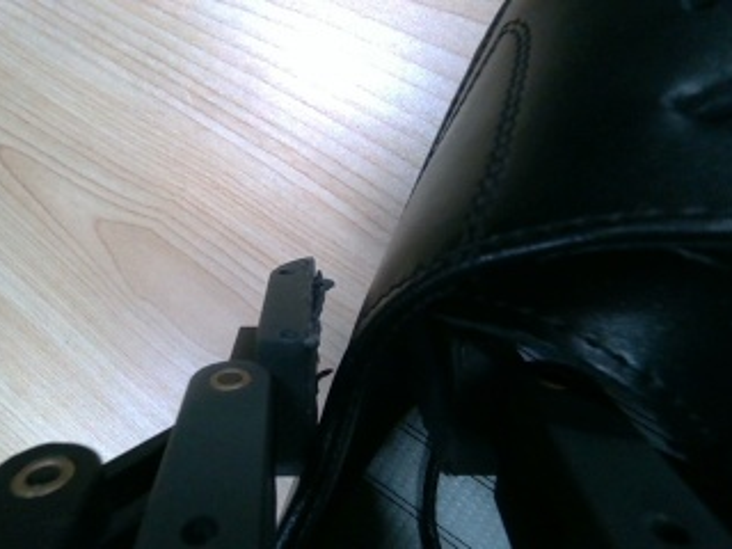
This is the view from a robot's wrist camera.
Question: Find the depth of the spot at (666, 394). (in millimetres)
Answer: 73 mm

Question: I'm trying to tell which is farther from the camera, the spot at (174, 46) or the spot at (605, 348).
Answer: the spot at (174, 46)

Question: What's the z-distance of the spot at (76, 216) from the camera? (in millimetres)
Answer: 178 mm

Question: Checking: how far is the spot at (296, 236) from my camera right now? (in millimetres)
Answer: 161 mm

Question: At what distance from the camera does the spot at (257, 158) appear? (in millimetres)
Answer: 166 mm

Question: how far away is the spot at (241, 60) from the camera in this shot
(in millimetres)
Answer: 169 mm

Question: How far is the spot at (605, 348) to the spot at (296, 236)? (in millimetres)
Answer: 107 mm

